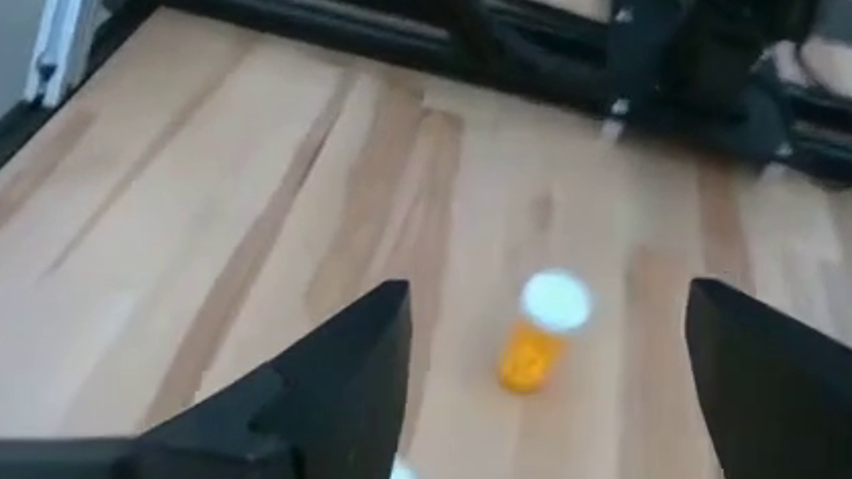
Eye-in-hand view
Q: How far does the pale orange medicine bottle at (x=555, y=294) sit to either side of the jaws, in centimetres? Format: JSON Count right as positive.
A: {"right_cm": 2.4}
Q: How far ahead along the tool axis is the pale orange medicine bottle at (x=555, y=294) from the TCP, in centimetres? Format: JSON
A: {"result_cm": 13.2}
